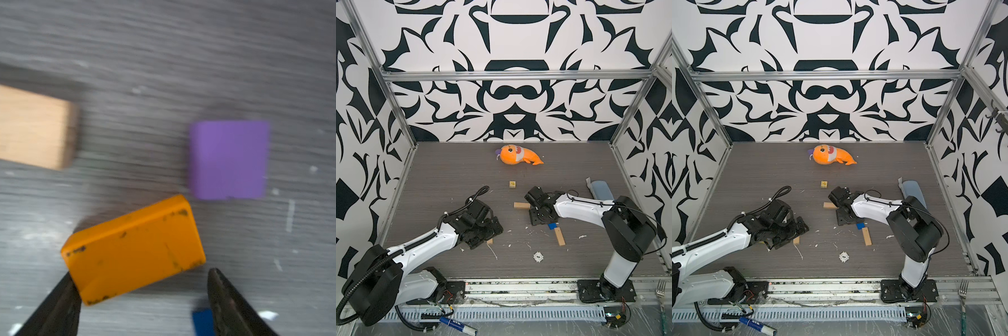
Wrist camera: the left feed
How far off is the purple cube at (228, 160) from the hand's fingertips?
2.6 inches
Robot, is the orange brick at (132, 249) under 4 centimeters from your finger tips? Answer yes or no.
yes
